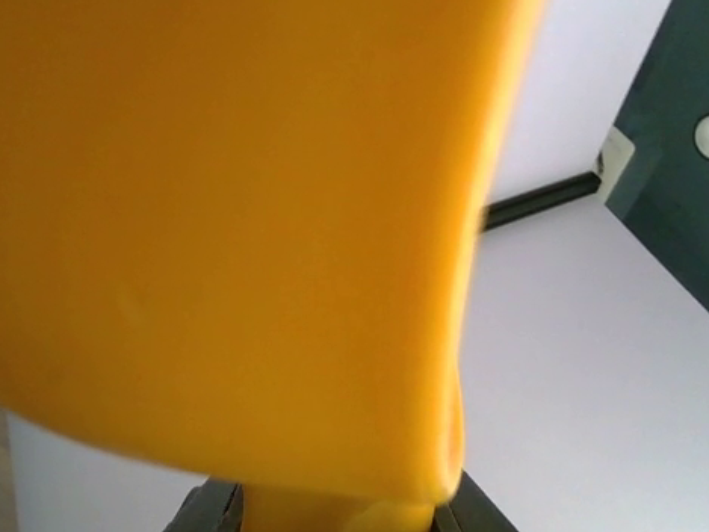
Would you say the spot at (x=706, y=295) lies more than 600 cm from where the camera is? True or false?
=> False
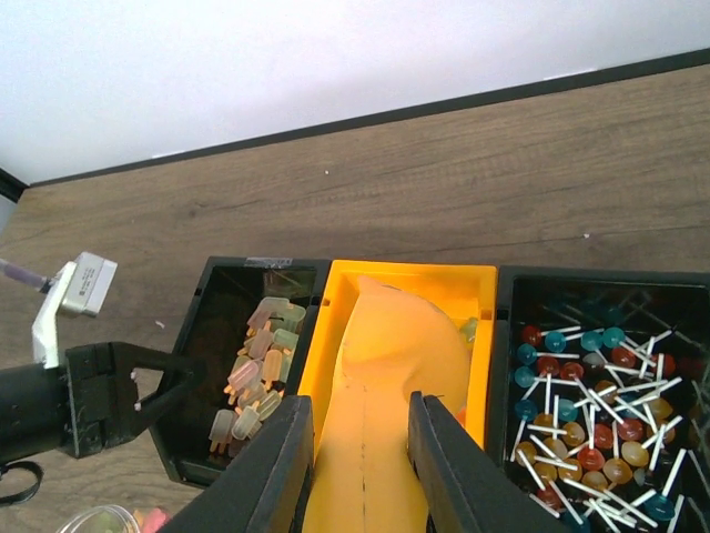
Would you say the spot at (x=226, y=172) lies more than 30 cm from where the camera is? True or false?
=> True
